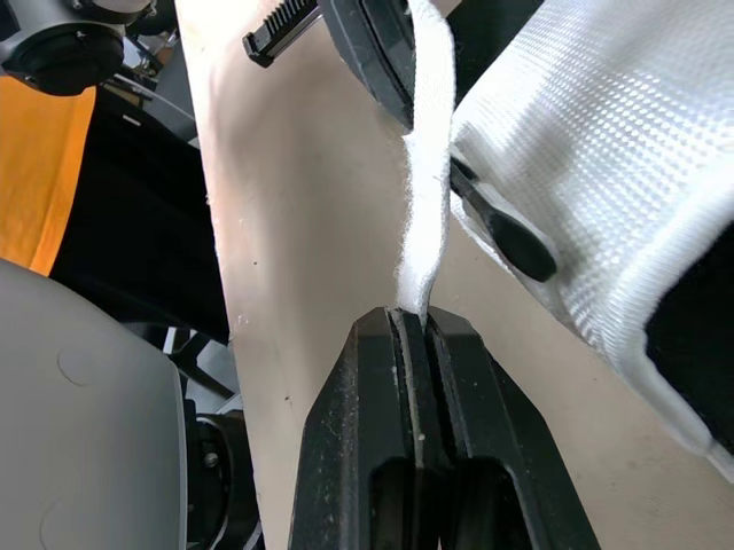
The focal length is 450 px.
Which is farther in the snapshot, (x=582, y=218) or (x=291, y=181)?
(x=291, y=181)

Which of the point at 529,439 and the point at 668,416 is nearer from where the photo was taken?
the point at 529,439

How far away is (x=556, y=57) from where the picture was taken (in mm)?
87

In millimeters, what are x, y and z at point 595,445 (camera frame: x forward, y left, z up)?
(107, -55, -41)

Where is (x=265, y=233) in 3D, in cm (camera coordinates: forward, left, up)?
(23.2, 5.3, 2.3)

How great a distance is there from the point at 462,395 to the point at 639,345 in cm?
2.9

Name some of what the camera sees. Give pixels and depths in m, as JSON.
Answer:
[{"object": "white strap", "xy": [427, 171], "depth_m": 0.077}]

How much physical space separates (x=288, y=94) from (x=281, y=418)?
7.31 inches

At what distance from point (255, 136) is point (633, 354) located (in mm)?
253

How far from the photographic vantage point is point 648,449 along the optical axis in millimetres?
100

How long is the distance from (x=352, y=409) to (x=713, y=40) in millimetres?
75

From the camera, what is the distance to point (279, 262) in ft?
0.706

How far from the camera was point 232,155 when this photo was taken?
284mm

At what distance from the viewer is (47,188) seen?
0.481m

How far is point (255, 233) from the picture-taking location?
0.782ft

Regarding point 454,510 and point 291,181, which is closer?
point 454,510

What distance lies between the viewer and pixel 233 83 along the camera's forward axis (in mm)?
318

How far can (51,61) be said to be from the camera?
237mm
